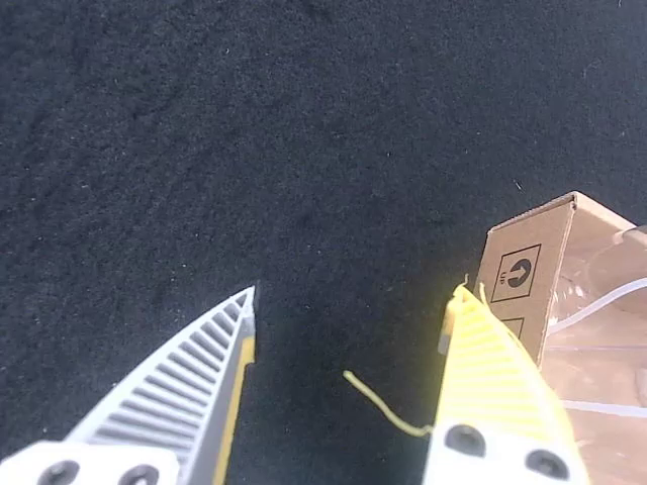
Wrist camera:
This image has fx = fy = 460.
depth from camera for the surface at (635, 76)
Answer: 28.2 cm.
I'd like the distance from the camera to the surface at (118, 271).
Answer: 16.6 cm.
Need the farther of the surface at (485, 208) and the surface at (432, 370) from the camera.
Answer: The surface at (485, 208).
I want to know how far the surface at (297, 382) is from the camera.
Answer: 17.4 cm.
